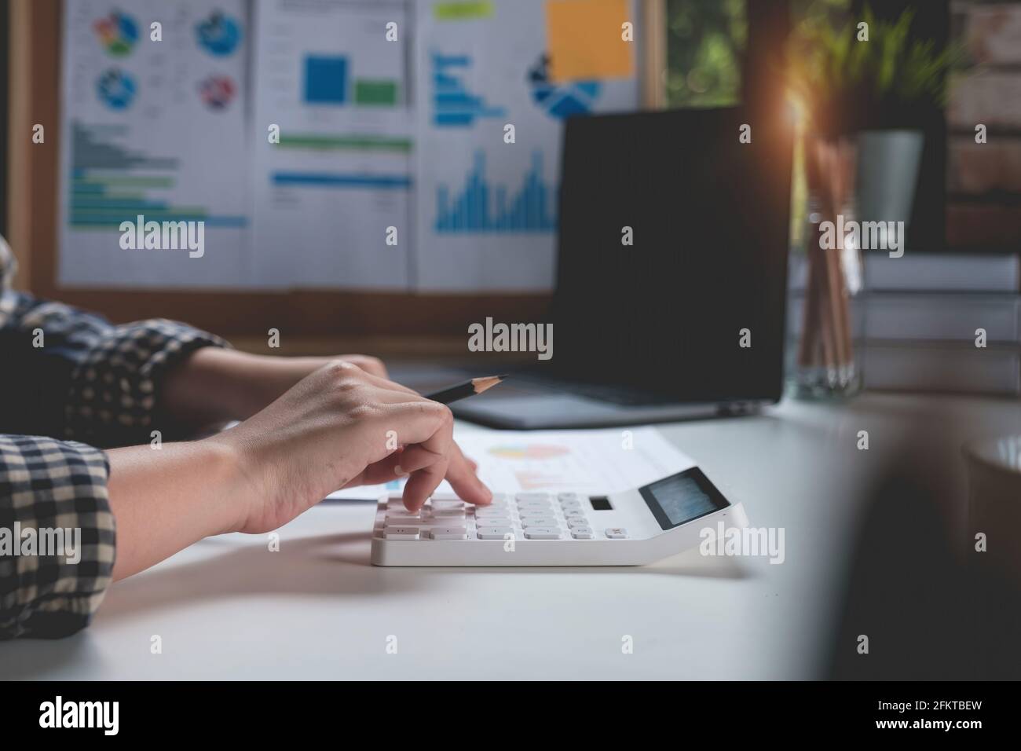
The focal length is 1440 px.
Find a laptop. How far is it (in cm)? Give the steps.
Location: (664, 279)
Opposite edges: (591, 426), (741, 108)
Size in the image = √((741 - 591)² + (426 - 108)²) = 352 px
True size ≈ 25.2 cm
Distance = focal length · true size / size in the image = 1440 · 25.2 / 352 = 103.1 cm
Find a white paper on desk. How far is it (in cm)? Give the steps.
Location: (558, 461)
Opposite edges: (332, 495), (690, 458)
Size in the image = √((690 - 332)² + (495 - 458)²) = 360 px
True size ≈ 20.4 cm
Distance = focal length · true size / size in the image = 1440 · 20.4 / 360 = 81.6 cm
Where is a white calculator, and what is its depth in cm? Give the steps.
Location: (555, 529)
Opposite edges: (375, 540), (742, 513)
Size in the image = √((742 - 375)² + (540 - 513)²) = 368 px
True size ≈ 17.6 cm
Distance = focal length · true size / size in the image = 1440 · 17.6 / 368 = 68.9 cm
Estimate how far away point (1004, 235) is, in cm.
122.5
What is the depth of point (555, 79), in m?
1.263
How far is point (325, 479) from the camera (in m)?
0.692
